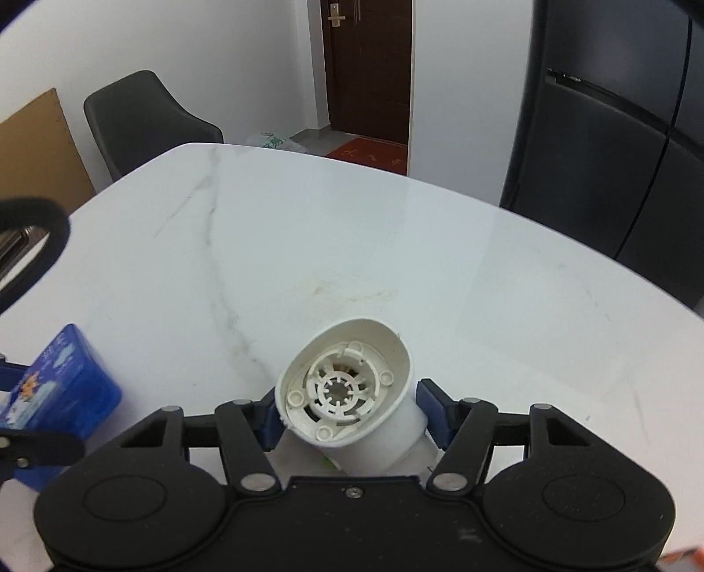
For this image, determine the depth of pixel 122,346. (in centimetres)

18.3 centimetres.

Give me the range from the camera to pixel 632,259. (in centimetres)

77.8 centimetres.

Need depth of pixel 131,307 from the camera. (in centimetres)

20.5 centimetres.

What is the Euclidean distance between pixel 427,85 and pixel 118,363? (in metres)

1.023 metres.

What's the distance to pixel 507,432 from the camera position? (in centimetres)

8.5 centimetres.

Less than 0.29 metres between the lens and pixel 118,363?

Yes.

